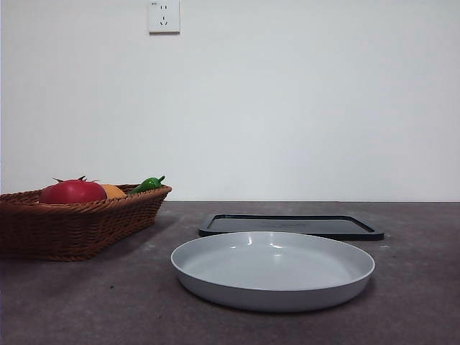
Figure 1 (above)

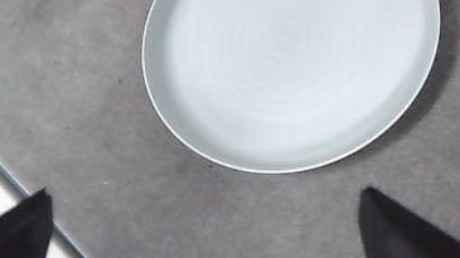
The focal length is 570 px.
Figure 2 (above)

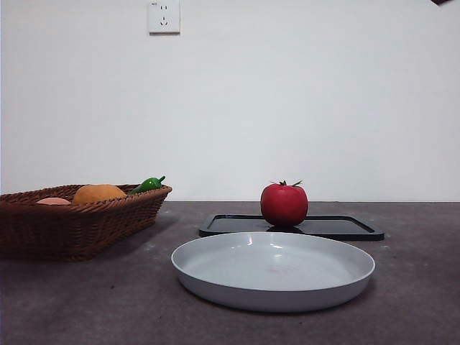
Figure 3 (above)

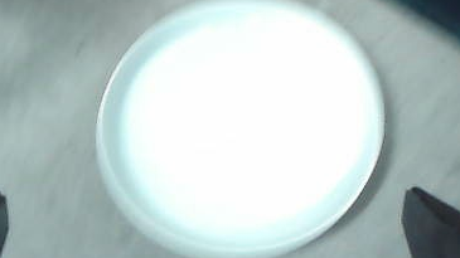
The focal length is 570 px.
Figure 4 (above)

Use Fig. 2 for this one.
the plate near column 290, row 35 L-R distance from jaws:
5.4 cm right
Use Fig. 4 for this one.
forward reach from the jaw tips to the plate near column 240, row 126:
24.1 cm
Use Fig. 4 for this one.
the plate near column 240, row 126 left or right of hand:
right
